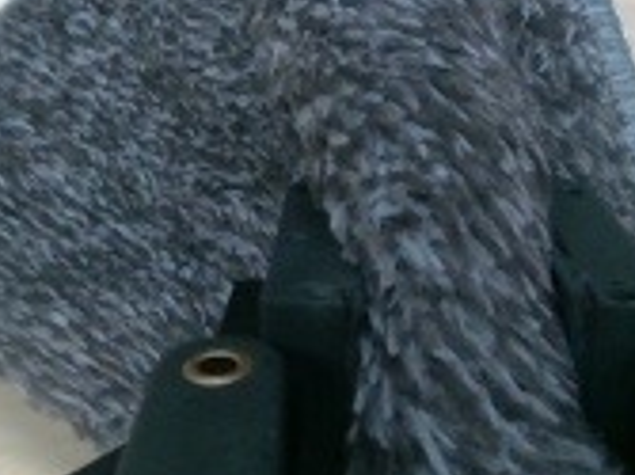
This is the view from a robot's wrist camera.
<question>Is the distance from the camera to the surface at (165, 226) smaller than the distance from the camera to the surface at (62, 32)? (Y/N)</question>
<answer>Y</answer>
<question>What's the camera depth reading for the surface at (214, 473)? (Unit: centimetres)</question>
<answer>I'd estimate 6.0 centimetres.</answer>
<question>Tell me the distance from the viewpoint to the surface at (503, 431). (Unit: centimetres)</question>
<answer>7.6 centimetres from the camera.</answer>
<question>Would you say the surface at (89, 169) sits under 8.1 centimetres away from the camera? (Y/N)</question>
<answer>N</answer>
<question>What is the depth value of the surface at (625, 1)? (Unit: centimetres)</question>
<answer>Roughly 17.0 centimetres from the viewpoint.</answer>
